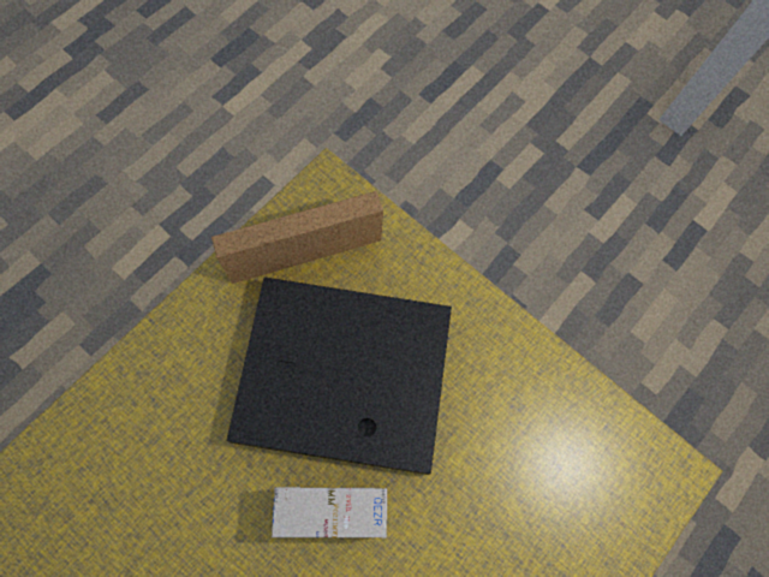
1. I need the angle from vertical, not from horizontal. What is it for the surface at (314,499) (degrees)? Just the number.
90
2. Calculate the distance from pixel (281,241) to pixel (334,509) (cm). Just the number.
24.6
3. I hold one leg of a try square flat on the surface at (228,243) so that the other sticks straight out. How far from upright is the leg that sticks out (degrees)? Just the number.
0
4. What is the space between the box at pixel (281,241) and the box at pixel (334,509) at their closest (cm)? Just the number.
21.1
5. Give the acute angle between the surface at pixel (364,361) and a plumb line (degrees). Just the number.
90
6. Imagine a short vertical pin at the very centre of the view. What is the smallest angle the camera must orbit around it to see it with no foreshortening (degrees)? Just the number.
71
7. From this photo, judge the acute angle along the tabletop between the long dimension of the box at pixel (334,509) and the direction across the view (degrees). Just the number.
0
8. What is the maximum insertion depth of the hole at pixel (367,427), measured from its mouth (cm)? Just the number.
1.6
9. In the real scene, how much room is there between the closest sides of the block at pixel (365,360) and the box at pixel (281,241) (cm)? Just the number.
1.2
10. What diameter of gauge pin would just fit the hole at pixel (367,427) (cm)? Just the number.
1.8
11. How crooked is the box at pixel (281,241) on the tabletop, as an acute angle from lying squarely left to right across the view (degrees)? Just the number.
18
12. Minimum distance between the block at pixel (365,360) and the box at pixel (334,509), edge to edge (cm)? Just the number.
1.9
